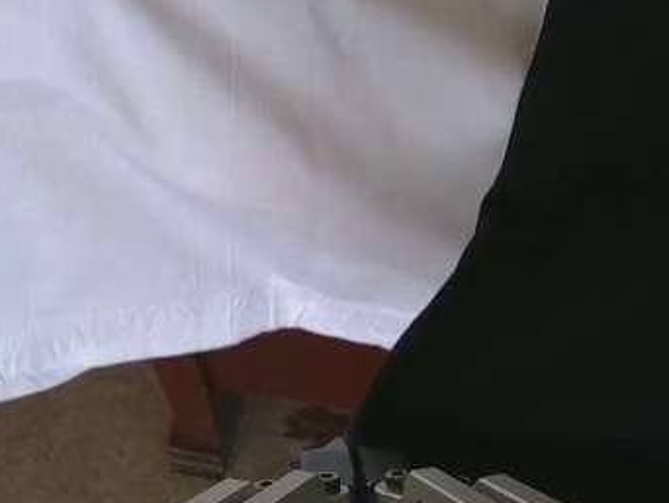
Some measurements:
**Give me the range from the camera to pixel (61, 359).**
30.8cm.

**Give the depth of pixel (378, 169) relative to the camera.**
27.3cm.

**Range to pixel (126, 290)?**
29.9cm.

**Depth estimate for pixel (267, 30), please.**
26.2cm.

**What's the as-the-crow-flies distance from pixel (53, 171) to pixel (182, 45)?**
6.8cm.

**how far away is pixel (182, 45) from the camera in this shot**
25.9cm.

